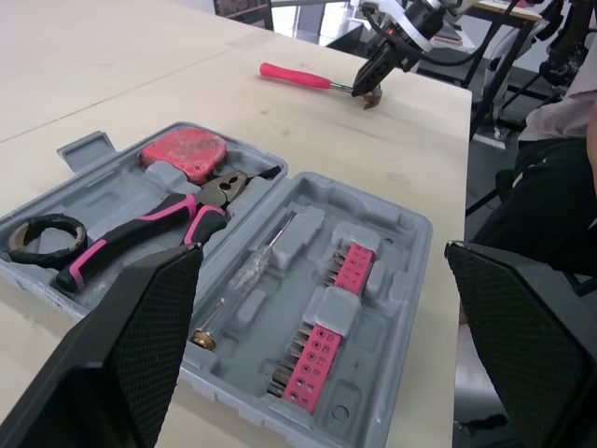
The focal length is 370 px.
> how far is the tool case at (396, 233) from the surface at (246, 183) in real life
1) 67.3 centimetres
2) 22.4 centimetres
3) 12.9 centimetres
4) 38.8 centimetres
3
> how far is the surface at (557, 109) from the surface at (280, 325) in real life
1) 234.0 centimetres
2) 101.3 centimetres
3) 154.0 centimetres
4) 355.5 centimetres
2
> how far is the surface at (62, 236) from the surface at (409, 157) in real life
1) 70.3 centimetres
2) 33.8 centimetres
2
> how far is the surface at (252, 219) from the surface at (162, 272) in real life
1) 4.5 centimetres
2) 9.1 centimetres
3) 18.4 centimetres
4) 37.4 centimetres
3
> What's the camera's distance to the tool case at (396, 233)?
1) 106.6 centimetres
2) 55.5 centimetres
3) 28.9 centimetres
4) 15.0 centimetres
3
